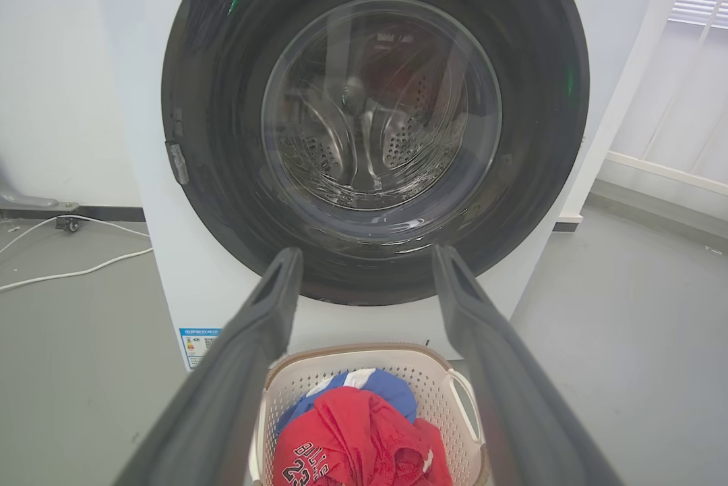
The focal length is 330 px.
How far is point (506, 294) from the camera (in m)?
0.612
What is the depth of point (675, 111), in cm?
149.2
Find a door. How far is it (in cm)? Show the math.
Pixel: (222, 202)
Opposite edges: (168, 152), (576, 152)
Apparent span = 576 - 168 = 408 px
Real span ≈ 48.7 cm
Depth = focal length · real span / apparent span = 330 · 48.7 / 408 = 39.4 cm
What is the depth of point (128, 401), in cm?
57.4
